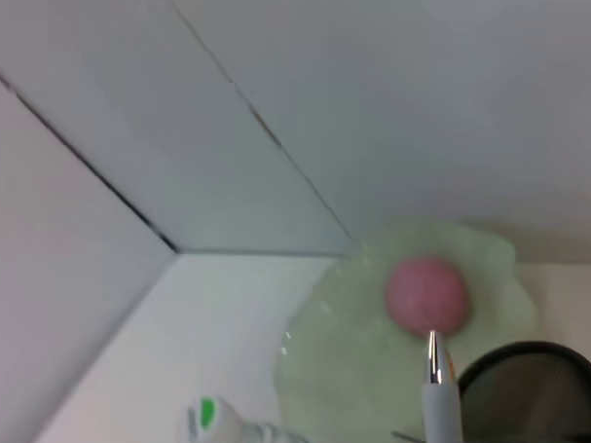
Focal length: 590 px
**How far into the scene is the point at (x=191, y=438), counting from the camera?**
11.9 in

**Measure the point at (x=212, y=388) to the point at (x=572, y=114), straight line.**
17.6 in

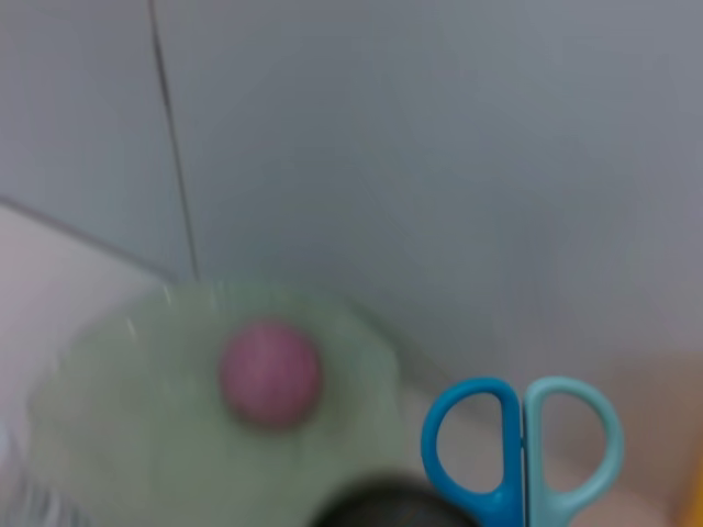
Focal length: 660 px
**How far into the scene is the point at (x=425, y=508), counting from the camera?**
11.5 in

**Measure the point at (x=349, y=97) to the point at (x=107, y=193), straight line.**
10.8 in

